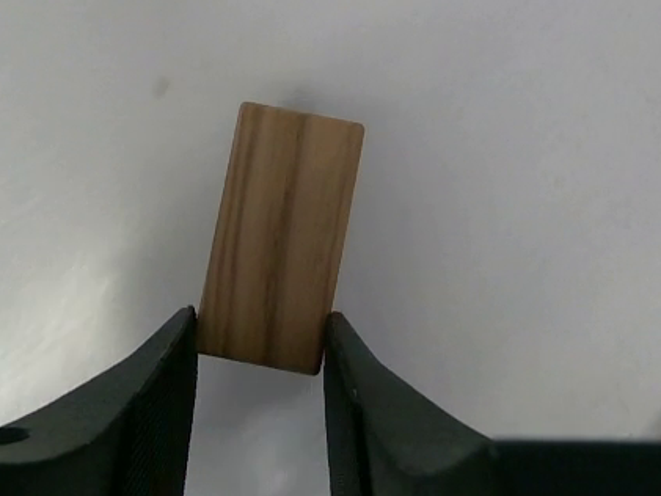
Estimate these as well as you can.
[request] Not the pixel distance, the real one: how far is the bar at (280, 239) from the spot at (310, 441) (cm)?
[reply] 9.0cm
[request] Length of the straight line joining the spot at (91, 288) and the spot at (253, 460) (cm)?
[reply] 7.2cm
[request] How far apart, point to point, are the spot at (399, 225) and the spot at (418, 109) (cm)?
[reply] 3.8cm
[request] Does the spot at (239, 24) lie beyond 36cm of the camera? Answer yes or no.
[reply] no
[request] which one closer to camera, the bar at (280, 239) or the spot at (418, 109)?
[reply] the bar at (280, 239)
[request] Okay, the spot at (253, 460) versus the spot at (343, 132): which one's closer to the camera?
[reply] the spot at (343, 132)
